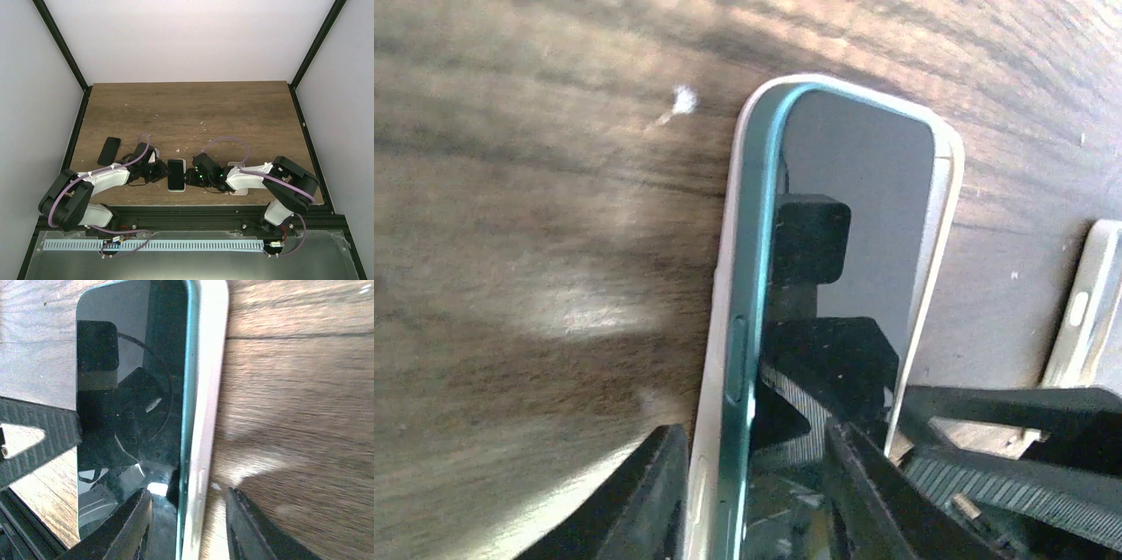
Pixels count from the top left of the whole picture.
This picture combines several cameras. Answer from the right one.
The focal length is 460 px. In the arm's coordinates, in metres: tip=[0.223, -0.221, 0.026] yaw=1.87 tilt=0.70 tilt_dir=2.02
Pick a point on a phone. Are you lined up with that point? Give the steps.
Phone: at (865, 210)
Where the gripper would land if lowered straight down: (740, 438)
Error right in the image ≈ 0.039 m
Error up in the image ≈ 0.045 m
Image right, in the arm's axes = (cos(yaw), sin(yaw)) = (cos(1.87), sin(1.87)) = (-0.295, 0.956)
Image up, in the arm's axes = (-sin(yaw), cos(yaw)) = (-0.956, -0.295)
Move = error right × image right + error up × image up = 0.039 × (-0.295, 0.956) + 0.045 × (-0.956, -0.295) = (-0.055, 0.024) m
Target = tip + move = (0.223, -0.221) + (-0.055, 0.024) = (0.168, -0.197) m
Length of the move = √((-0.055)² + 0.024²) = 0.060 m
Lined up (within 0.02 m)? 0.060 ≥ 0.02, so no
